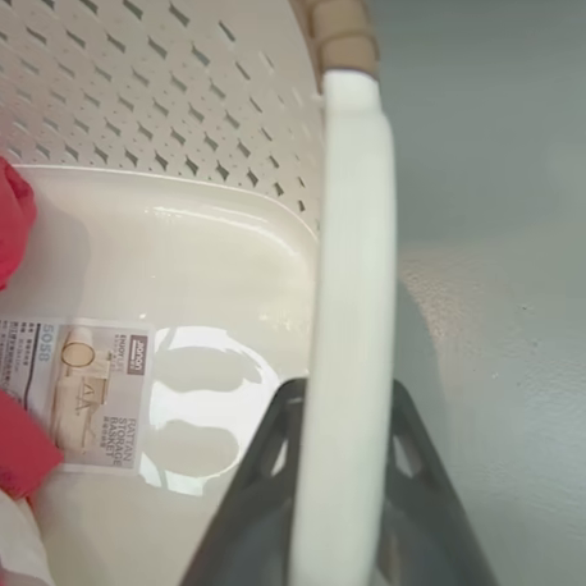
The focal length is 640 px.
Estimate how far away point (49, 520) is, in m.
0.22
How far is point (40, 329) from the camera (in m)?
0.23
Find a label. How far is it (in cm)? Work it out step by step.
Position in the image: (64, 362)
Edges: (51, 438), (56, 318)
Span in pixels = √((56 - 51)² + (438 - 318)²) = 120 px
Actual span ≈ 4.3 cm
Depth = focal length × actual span / span in pixels = 640 × 4.3 / 120 = 22.9 cm
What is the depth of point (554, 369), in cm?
22.4
